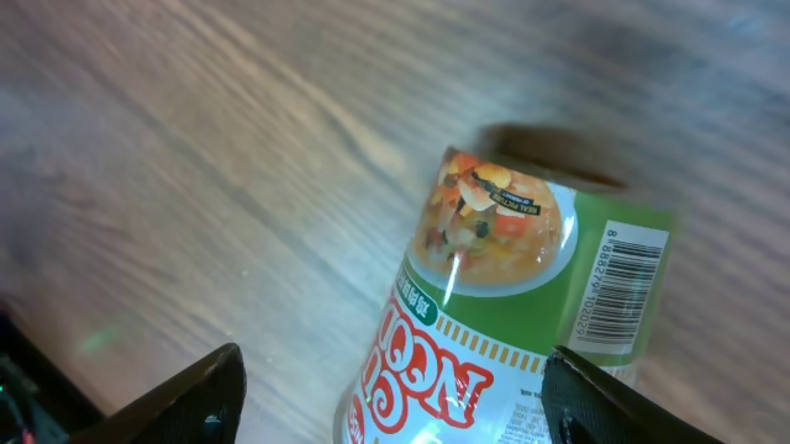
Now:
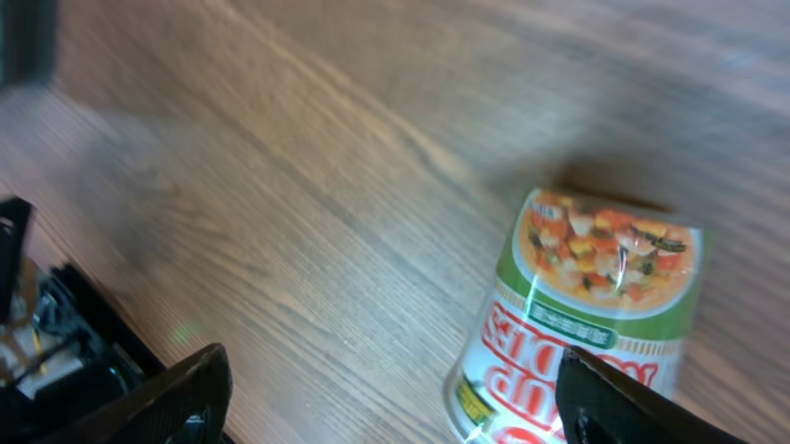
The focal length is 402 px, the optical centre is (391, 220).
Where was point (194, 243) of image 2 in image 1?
[89, 241]
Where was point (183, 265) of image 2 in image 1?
[79, 266]
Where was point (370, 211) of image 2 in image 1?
[289, 208]
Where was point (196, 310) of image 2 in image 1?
[99, 318]
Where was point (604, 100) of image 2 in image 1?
[573, 74]
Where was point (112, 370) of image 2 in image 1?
[1, 388]
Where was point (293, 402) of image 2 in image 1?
hidden
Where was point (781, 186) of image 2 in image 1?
[789, 192]
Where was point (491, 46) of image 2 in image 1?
out of view
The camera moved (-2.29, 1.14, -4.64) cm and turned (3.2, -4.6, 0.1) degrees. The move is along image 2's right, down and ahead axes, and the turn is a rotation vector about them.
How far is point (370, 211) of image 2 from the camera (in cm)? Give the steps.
In image 1: (289, 208)
Lens distortion: small
Without the rotation = (289, 208) rotated by (-3.2, 4.6, -0.1) degrees = (323, 231)
Parallax in x = 323 - 370 = -47 px
Pixels from centre = 323 - 391 = -68 px
Depth = (focal length * move right - pixels from centre * move ahead) / parallax = (402 * (-2.29) - (-68) * (-4.64)) / (-47) = (-920.58 - 315.52) / (-47) = -1236.1 / (-47) = 26.3 cm
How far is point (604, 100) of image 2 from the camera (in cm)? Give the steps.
In image 1: (573, 74)
Lens distortion: small
Without the rotation = (573, 74) rotated by (-3.2, 4.6, -0.1) degrees = (609, 93)
Parallax in y = 93 - 100 = -7 px, too small to triangulate
Depth ≈ 18.7 cm
